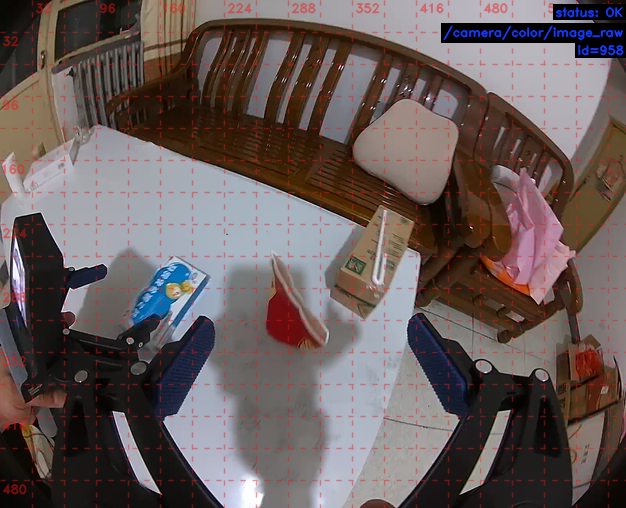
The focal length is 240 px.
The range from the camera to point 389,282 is 24 centimeters.
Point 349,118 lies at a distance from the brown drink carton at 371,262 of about 107 centimeters.
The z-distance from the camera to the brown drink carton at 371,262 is 25 centimeters.
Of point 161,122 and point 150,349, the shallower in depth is point 150,349.
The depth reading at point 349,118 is 107 centimeters.
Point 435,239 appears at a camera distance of 77 centimeters.
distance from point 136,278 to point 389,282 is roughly 32 centimeters
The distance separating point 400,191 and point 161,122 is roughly 126 centimeters.
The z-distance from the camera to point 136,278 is 26 centimeters.
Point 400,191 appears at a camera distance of 91 centimeters.
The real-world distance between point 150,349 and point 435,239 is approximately 84 centimeters.
